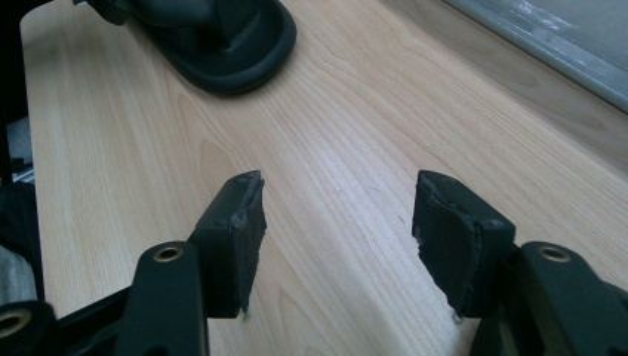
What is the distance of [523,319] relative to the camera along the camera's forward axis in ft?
0.20

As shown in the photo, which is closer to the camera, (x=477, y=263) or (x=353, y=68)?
(x=477, y=263)

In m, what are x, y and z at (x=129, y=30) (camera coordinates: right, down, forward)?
(-0.190, -0.154, 0.331)

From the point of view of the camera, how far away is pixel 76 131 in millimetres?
266

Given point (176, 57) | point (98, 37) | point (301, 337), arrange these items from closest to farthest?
point (301, 337) < point (176, 57) < point (98, 37)

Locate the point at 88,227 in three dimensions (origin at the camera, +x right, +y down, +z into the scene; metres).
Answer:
(-0.153, 0.033, 0.217)

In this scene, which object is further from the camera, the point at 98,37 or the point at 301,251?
the point at 98,37

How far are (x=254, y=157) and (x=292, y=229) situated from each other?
6.2cm

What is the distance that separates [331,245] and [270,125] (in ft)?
0.34

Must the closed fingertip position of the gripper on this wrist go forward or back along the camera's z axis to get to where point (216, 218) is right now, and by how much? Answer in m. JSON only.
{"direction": "back", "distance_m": 0.038}

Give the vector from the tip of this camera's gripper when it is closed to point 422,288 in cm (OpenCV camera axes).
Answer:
(4.9, 4.9, 5.6)

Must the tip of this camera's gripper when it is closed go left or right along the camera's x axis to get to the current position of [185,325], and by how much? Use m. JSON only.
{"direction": "left", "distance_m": 0.030}

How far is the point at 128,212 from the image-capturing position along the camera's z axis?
0.22 m

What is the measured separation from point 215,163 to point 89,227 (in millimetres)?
94

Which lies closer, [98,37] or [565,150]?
[565,150]

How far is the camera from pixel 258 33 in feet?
0.89

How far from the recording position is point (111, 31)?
334mm

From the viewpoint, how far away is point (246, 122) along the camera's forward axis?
244 millimetres

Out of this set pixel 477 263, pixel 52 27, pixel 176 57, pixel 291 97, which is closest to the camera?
pixel 477 263

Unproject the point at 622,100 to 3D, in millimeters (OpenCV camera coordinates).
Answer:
(197, -50, 203)

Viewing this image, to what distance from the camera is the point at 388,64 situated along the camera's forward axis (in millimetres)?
254

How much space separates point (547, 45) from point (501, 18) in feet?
0.14

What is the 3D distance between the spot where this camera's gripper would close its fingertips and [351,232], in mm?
81

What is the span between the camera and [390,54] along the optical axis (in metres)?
0.26

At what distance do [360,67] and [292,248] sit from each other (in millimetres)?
155

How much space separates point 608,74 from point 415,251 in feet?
0.60

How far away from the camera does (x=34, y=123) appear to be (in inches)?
10.95
